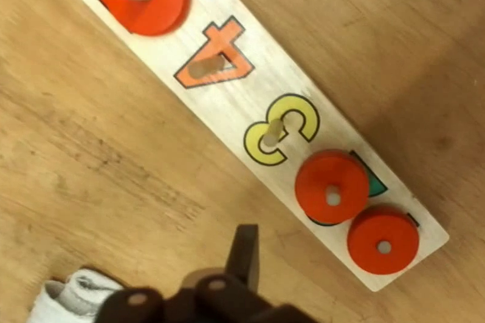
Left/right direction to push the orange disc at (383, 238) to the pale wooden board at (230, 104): left.
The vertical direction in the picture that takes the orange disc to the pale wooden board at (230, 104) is up.
